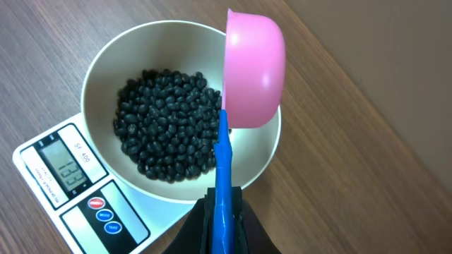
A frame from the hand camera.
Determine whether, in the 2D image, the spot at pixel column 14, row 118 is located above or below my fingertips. above
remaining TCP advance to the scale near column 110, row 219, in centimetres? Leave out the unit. 8.9
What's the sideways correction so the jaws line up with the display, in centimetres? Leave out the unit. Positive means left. 15.4
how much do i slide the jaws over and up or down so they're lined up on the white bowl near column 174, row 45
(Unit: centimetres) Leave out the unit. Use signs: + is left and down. [5.1, -4.9]
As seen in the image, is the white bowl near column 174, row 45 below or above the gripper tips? above
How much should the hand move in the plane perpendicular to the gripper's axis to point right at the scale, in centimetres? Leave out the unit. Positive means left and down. [10.9, 10.1]
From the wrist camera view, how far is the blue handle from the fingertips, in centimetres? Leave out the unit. 2.4
